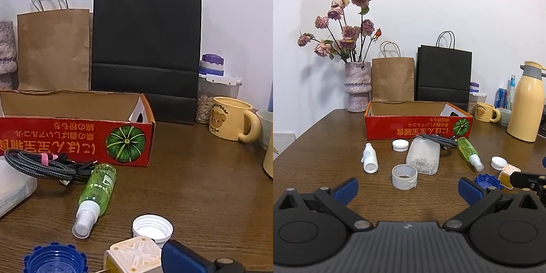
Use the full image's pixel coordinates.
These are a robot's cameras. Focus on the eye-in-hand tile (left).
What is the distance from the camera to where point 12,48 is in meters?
0.714

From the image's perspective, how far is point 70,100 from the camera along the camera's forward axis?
25.08 inches

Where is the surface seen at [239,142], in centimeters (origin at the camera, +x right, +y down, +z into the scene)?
(23.0, 0.9, 62.4)

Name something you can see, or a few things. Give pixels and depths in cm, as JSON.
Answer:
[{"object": "white plug adapter", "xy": [135, 268], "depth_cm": 20.6}, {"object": "blue screw cap", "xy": [55, 270], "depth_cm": 21.9}, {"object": "green spray bottle", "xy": [99, 185], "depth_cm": 32.6}]

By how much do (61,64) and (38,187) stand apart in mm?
443

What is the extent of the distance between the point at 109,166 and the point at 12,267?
0.603ft

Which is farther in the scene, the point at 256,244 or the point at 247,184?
the point at 247,184

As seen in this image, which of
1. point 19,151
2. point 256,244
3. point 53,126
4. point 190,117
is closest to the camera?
point 256,244

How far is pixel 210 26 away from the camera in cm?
74.7

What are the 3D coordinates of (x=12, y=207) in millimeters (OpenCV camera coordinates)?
(-138, 78, 302)

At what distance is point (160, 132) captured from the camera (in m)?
0.627

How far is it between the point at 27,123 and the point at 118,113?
268mm

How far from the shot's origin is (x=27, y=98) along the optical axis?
629 millimetres

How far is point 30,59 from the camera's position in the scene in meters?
0.737

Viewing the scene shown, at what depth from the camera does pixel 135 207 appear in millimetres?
347

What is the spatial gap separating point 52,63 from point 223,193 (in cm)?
53.6

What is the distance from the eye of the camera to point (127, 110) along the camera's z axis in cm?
65.1

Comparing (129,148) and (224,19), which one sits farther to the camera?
(224,19)
